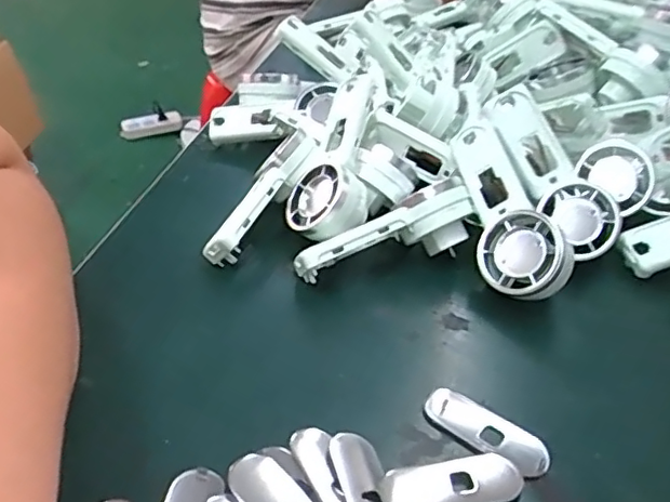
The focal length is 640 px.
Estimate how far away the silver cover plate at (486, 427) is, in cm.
24.6
